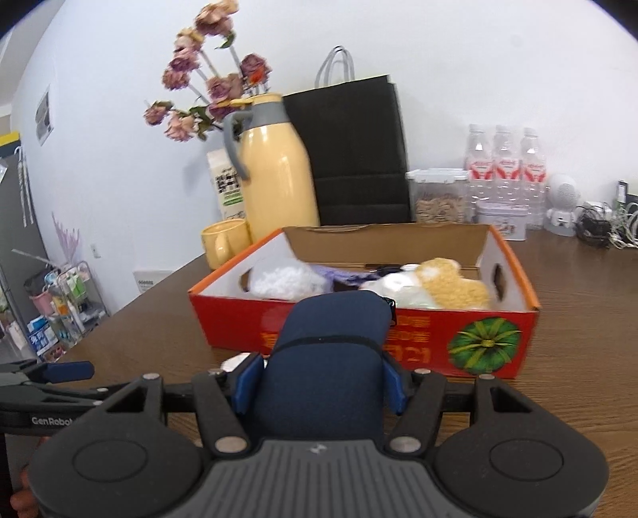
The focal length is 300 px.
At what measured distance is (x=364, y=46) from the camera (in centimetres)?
50.8

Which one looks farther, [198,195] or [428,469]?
[198,195]

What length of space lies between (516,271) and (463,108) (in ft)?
1.581

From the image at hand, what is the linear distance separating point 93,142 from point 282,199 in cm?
121.5

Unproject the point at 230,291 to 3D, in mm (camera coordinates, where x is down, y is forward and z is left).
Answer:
(4, 350, 110)

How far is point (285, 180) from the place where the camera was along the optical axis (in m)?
0.497

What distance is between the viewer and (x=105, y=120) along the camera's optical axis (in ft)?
2.858

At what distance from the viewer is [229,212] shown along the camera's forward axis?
2.103 feet

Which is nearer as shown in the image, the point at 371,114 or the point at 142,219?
the point at 371,114

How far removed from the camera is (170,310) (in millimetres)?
433

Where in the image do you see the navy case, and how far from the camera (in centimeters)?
(328, 351), 12.2 centimeters

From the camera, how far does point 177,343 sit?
0.343 metres

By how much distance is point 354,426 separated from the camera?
0.097 m

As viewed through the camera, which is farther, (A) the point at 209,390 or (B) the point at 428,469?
(A) the point at 209,390

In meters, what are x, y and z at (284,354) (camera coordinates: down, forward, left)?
(0.029, 0.125, 0.016)

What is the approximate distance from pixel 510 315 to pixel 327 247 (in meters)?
0.320

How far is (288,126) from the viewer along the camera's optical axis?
48.5 cm

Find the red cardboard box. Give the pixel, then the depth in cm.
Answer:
[421,342], 22.2 cm

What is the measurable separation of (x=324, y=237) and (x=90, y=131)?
4.466ft
